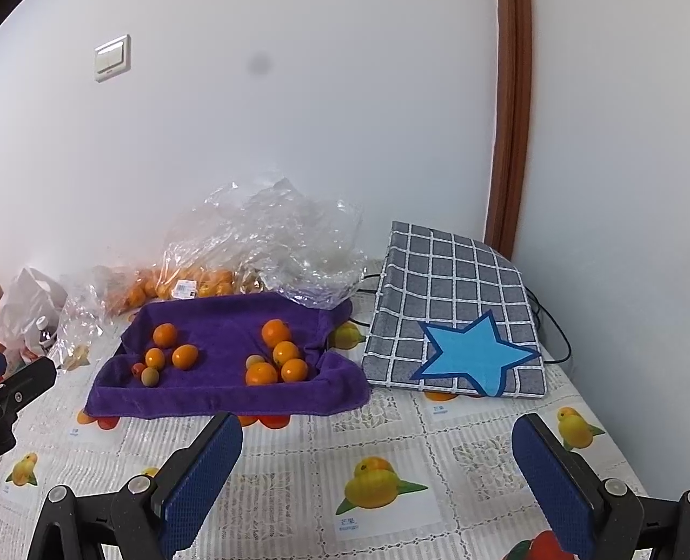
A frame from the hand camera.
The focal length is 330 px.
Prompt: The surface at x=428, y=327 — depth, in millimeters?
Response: About 451 mm.

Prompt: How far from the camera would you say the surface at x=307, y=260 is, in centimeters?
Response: About 54.6 cm.

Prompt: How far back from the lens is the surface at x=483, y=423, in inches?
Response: About 12.9 in.

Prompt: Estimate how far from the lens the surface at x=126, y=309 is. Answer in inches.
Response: About 22.1 in.

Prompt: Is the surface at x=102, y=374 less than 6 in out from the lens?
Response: Nope.

